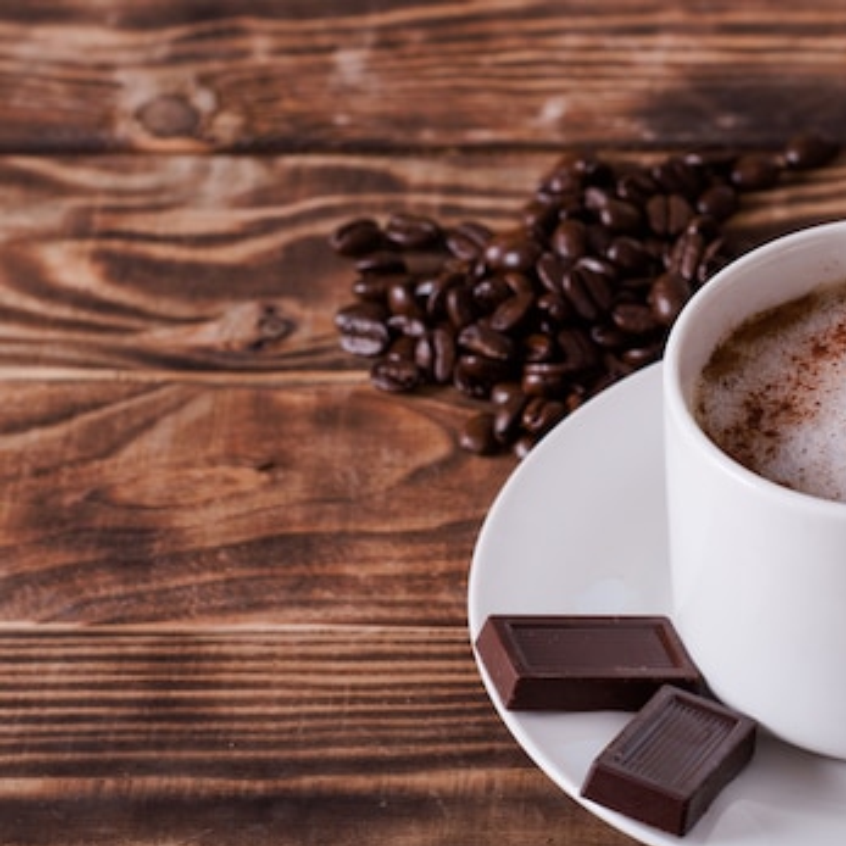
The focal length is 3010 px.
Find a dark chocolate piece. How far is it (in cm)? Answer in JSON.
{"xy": [583, 661], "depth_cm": 51.1}
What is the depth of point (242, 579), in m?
0.587
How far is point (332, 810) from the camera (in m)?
0.538
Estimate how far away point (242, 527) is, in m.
0.598
